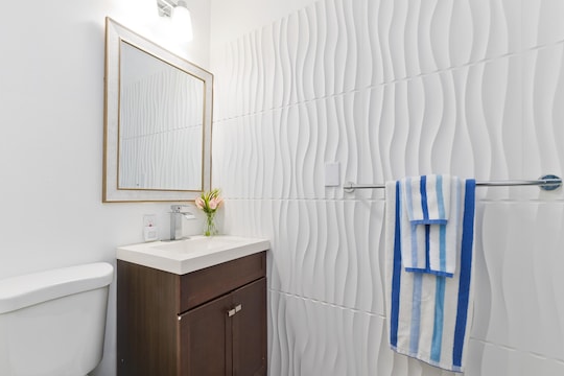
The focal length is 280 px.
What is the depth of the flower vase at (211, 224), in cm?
179.7
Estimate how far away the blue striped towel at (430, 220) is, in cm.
103.1
